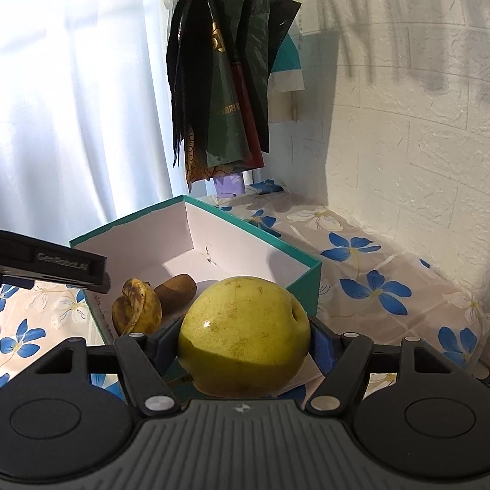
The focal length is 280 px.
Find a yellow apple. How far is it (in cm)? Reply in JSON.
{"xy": [244, 339], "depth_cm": 10.2}
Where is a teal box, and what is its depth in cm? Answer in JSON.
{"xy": [179, 235], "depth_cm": 48.8}
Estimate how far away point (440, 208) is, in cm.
35.1
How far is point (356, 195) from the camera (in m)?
0.506
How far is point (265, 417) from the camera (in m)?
0.052
